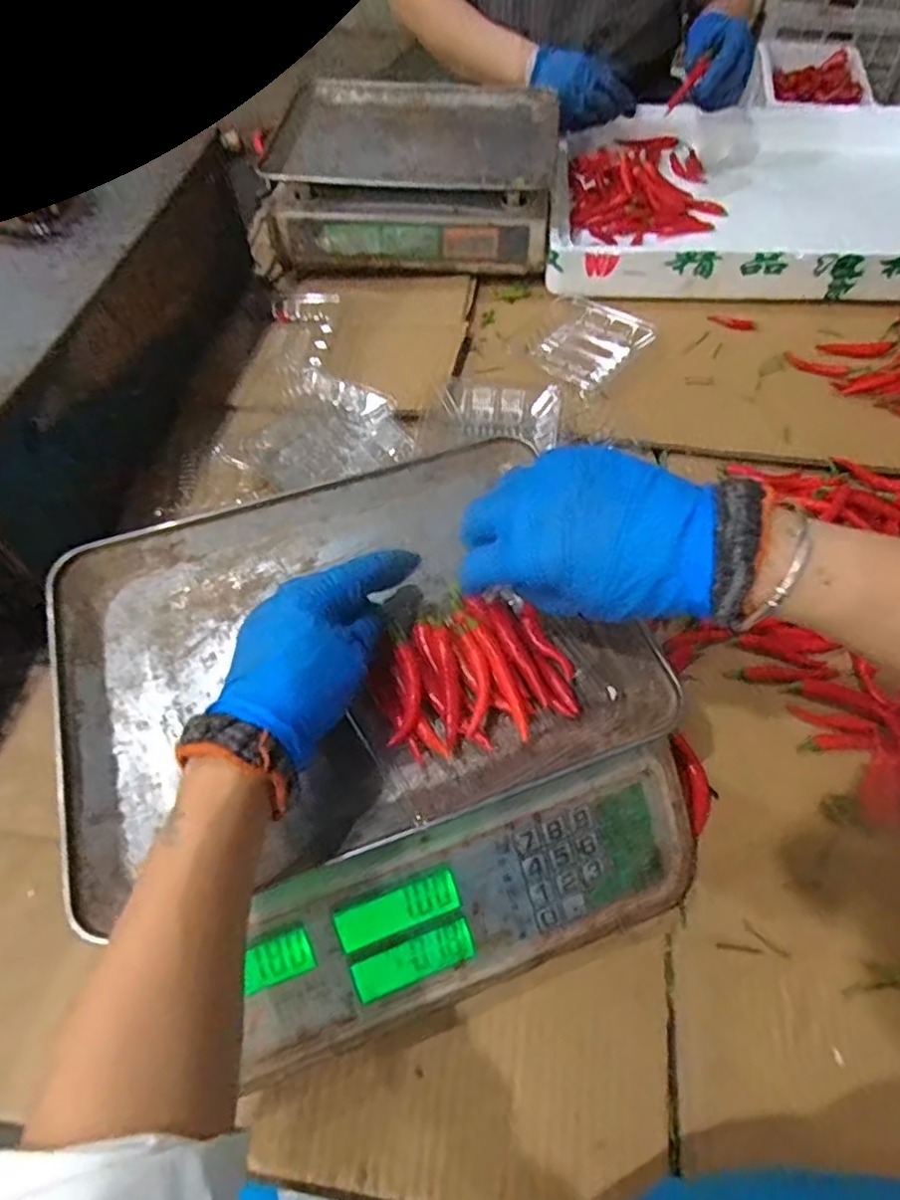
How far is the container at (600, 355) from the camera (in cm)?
68.9
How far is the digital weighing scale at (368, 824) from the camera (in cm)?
41.4
